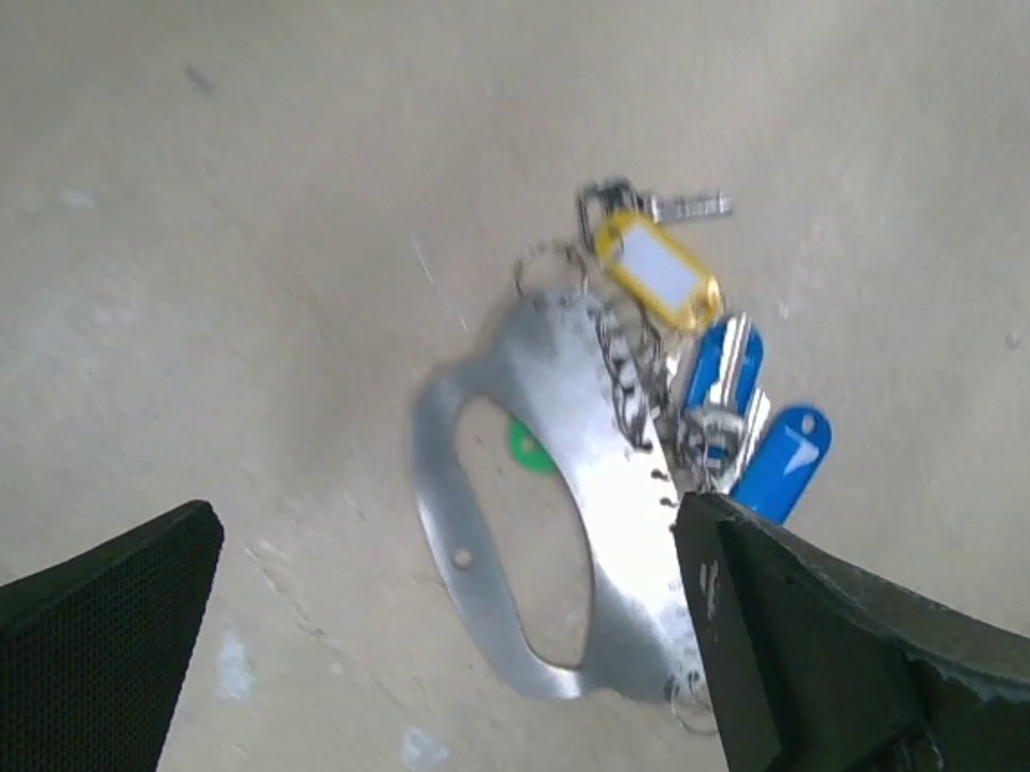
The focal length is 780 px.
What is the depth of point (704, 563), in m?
0.14
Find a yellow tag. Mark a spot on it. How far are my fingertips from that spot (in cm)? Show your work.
Where the fingertips would meet: pixel (457, 509), depth ≈ 14.8 cm
Yellow tag: pixel (653, 267), depth ≈ 25.8 cm
Ahead = object depth - fingertip depth = 25.8 - 14.8 = 11.0 cm
Right of the fingertips ≈ 5.9 cm
Down from the fingertips ≈ -6.2 cm
Distance = √(ahead² + right² + down²) = √(11.0² + 5.9² + (-6.2)²) = 13.9 cm
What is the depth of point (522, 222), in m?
0.26
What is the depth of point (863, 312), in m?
0.27
